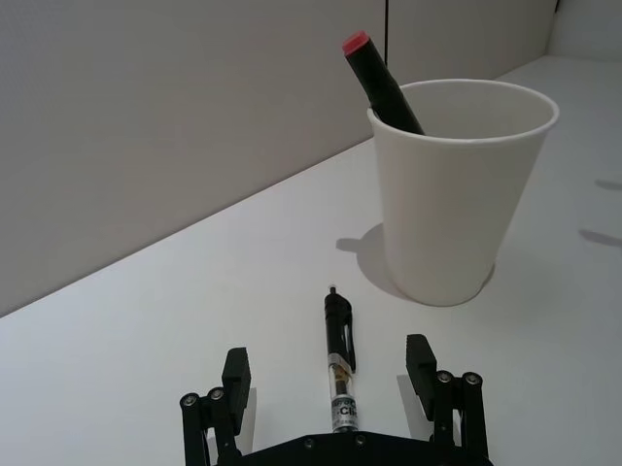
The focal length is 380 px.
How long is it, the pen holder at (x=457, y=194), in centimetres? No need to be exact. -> Maybe 13 centimetres.
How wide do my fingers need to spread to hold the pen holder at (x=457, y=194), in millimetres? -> 76 millimetres
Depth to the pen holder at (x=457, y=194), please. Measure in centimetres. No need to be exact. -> The camera is 18 centimetres from the pen holder at (x=457, y=194).
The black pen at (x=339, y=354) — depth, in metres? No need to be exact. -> I'd estimate 0.20 metres.
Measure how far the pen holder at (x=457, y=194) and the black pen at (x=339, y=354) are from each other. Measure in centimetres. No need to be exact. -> It's about 10 centimetres.
